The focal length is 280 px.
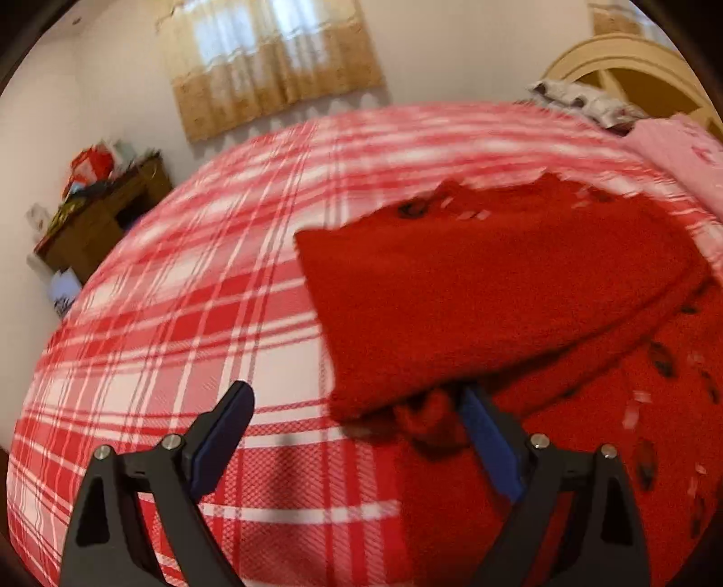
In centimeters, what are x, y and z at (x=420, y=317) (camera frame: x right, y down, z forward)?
(3.8, 0.7, 15.3)

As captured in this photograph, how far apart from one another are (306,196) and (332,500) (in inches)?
13.85

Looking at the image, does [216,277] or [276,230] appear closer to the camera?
[216,277]

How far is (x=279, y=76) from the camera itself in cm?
129.0

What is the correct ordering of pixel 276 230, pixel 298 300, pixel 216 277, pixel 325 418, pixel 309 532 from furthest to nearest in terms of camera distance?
1. pixel 276 230
2. pixel 216 277
3. pixel 298 300
4. pixel 325 418
5. pixel 309 532

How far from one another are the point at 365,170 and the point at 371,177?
3.4cm

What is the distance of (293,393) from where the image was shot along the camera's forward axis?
158mm

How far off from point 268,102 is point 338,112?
49.2 centimetres

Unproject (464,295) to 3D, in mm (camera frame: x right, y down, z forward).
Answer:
(68, -6, 157)

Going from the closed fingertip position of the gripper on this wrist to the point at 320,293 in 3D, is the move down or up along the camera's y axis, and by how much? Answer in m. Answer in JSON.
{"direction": "up", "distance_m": 0.043}

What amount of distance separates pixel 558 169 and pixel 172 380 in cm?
55.7

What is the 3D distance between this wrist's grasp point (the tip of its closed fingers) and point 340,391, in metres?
0.009

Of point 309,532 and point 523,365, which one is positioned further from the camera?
point 523,365

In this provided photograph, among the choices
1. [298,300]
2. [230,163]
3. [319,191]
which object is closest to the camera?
[298,300]

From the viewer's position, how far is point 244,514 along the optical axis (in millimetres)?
107

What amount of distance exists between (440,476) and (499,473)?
1.75 inches

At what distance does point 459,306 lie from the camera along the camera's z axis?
0.15 metres

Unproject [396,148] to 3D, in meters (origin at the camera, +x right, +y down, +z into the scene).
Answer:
(0.081, -0.294, 0.452)

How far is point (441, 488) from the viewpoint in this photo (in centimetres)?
10.0

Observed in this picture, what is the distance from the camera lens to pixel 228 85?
1285 mm

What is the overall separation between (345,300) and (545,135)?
2.258 feet

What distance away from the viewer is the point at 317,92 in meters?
1.43

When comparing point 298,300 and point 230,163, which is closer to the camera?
point 298,300

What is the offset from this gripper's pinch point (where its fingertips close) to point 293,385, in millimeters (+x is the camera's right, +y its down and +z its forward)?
(-36, 14, 31)

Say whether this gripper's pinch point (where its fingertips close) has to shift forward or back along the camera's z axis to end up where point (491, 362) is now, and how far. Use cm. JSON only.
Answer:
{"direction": "back", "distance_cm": 1.9}

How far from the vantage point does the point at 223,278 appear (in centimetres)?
26.1

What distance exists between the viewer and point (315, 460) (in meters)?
0.13
